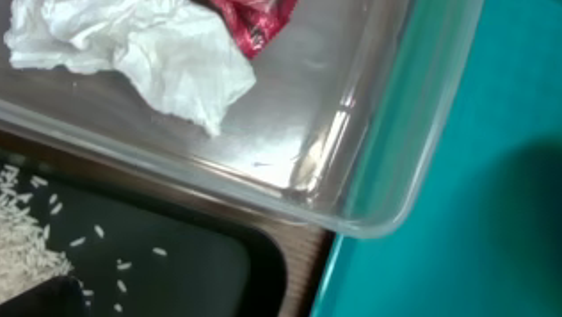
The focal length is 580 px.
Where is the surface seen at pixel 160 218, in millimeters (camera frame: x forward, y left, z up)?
(305, 58, -29)

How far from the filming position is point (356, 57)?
1.078ft

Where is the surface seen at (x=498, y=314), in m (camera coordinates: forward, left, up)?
(0.345, -0.133, -0.095)

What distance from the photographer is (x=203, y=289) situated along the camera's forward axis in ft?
1.014

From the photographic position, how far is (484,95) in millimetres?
347

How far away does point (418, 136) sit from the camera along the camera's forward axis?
231 millimetres

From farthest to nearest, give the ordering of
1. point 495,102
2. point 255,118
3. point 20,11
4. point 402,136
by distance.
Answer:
point 495,102 → point 255,118 → point 20,11 → point 402,136

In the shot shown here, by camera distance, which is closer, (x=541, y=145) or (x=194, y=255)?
(x=194, y=255)

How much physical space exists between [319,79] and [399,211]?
4.93 inches

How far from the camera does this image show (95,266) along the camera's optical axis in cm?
29.7

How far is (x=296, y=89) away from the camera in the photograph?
12.64 inches

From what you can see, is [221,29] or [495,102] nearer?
[221,29]

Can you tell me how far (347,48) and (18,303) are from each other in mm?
264

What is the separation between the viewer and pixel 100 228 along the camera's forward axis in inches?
11.73

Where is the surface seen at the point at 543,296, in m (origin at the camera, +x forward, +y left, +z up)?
(0.352, -0.165, -0.087)

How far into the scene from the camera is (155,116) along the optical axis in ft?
0.998

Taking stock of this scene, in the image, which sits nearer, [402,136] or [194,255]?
[402,136]

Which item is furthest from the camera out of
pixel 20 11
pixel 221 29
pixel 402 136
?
pixel 221 29

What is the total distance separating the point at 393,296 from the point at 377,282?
0.043 ft

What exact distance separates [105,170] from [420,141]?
0.517 feet

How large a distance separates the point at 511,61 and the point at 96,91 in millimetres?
245

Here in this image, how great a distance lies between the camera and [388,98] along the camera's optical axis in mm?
316

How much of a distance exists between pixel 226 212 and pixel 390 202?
109 millimetres
